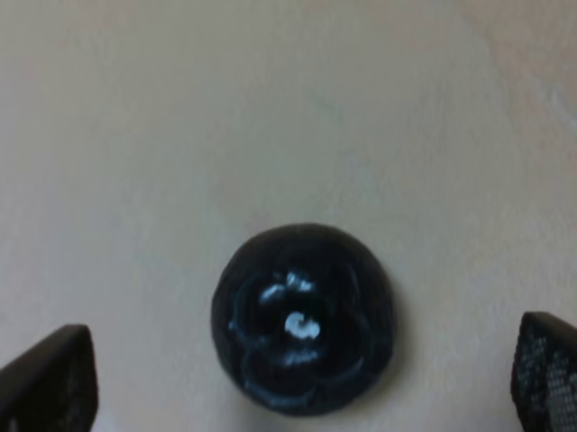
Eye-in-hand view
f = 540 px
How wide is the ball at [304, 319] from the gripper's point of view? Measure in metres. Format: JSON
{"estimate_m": 0.05}
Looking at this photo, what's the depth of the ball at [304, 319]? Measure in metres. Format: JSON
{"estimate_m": 0.15}
